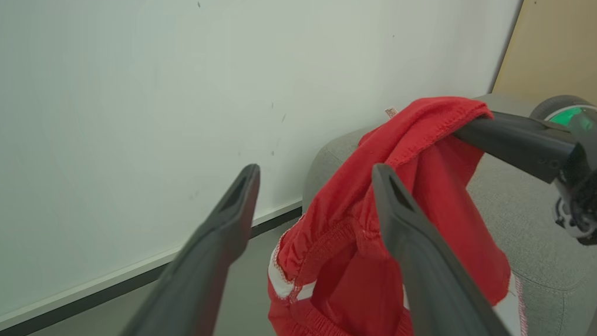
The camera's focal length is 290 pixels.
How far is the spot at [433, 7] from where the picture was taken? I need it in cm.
Somewhere near 89.1cm.
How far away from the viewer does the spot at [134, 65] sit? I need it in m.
The camera is 0.484m from the spot at [134, 65].
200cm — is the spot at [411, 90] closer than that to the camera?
Yes
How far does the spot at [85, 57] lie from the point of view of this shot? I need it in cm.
The camera is 44.0cm from the spot at [85, 57].
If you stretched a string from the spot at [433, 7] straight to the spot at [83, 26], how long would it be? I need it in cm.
About 95.5cm.
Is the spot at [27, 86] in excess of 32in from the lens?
No
